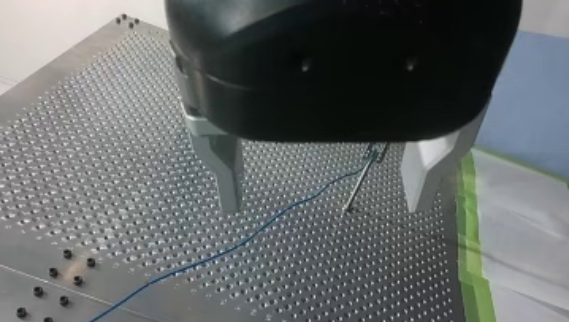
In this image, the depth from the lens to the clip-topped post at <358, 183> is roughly 77.2 centimeters.
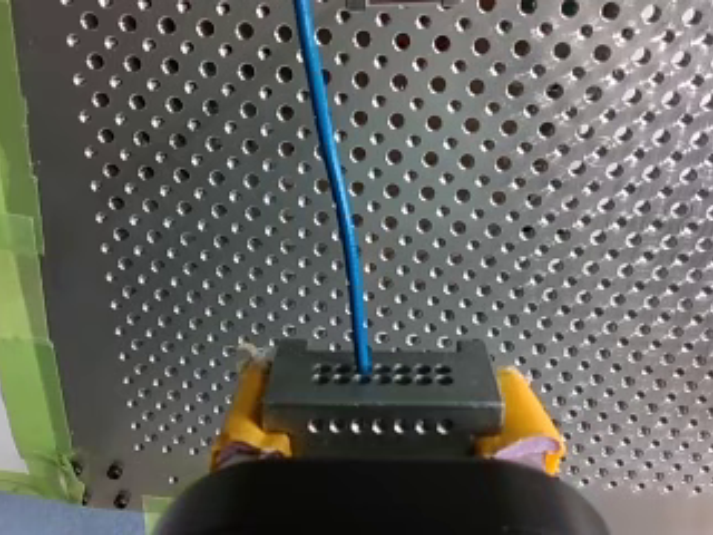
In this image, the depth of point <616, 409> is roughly 44.0 centimeters.
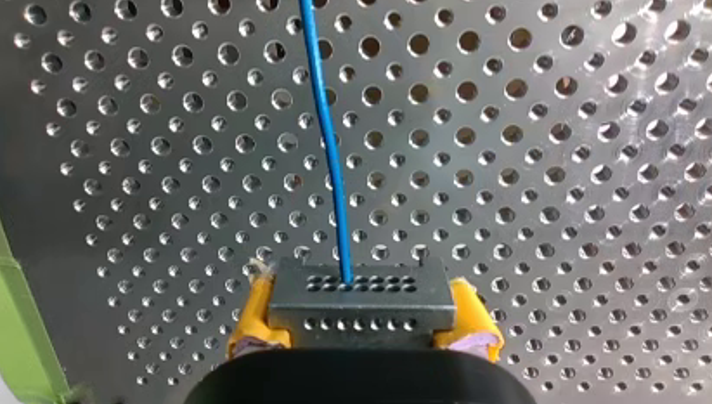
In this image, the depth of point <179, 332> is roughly 29.7 centimeters.
